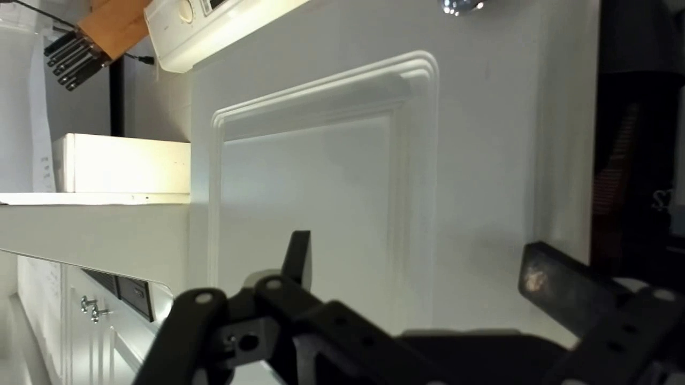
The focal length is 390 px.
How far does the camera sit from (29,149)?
154.1 cm

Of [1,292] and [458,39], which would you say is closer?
[458,39]

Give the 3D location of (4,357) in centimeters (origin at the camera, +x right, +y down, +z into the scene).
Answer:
(-172.5, 82.6, 198.7)

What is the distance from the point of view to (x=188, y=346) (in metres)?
0.089

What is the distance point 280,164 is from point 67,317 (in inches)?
38.39

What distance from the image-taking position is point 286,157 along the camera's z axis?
277 mm

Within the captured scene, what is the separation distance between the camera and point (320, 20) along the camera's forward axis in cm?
24.8

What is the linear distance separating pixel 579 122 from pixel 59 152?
1.171 metres

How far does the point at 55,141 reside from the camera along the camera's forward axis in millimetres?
1002

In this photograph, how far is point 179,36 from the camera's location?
0.960m

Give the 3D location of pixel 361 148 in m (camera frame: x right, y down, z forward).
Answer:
(0.009, -0.026, 0.221)

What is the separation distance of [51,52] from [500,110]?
4.288 feet

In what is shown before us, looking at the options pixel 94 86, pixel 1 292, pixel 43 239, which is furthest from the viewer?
pixel 1 292

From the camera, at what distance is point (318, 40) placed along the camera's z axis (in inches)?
9.88

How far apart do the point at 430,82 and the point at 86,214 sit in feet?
1.171

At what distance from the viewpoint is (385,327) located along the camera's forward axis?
0.680 feet

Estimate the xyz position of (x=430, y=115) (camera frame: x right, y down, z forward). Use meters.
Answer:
(0.040, -0.038, 0.186)

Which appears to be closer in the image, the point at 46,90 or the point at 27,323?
the point at 46,90

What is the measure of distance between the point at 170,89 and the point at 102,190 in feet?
1.442

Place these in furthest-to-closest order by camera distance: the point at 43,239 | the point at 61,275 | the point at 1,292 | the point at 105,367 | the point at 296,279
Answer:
the point at 1,292
the point at 61,275
the point at 105,367
the point at 43,239
the point at 296,279

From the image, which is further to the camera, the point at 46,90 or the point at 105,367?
the point at 46,90

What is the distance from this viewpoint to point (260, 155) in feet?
0.999
